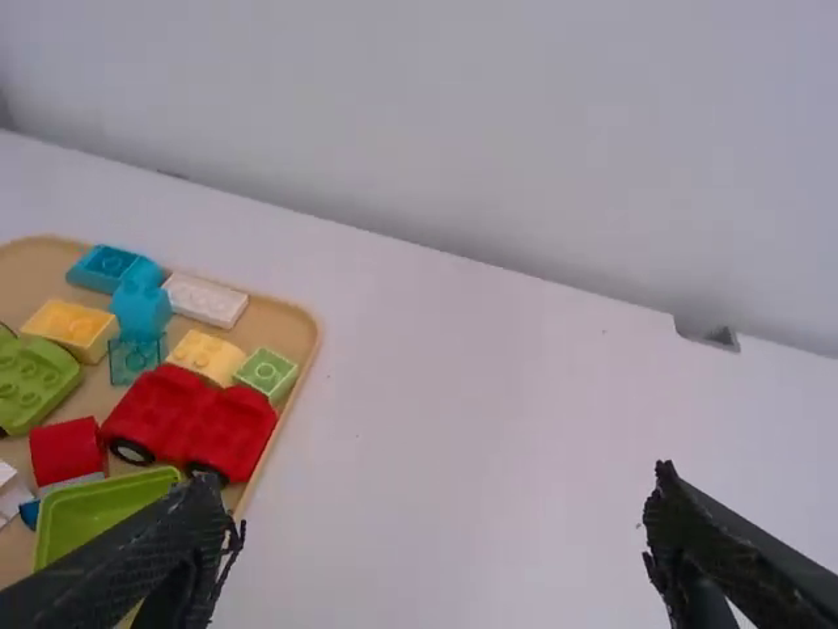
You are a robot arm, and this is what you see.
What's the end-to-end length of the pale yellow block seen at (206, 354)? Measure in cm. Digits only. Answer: 4.4
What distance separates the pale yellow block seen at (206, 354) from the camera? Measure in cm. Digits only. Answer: 35.9
